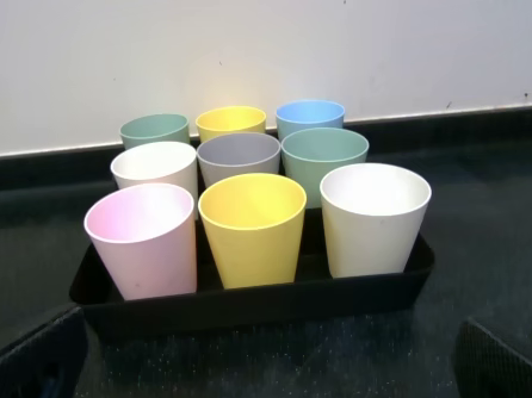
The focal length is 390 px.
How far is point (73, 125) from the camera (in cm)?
45.6
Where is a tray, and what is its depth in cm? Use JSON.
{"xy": [320, 297], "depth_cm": 27.2}
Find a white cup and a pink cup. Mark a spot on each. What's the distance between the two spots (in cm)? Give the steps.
White cup: pixel (375, 194), depth ≈ 29.8 cm
Pink cup: pixel (140, 219), depth ≈ 28.6 cm
Difference in the image plane ≈ 17.9 cm
Depth difference = 29.8 - 28.6 = 1.2 cm
Straight-line distance = √(difference in the image plane² + depth difference²) = √(17.9² + 1.2²) = 17.9 cm
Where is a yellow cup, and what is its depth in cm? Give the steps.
Location: (253, 203)
Edge pixels: (249, 174), (260, 284)
Span in the image = √((260 - 249)² + (284 - 174)²) = 111 px
True span ≈ 8.3 cm
Distance from the camera = focal length × true span / span in the image = 390 × 8.3 / 111 = 29.2 cm
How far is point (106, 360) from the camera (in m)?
0.270
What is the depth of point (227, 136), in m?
0.377
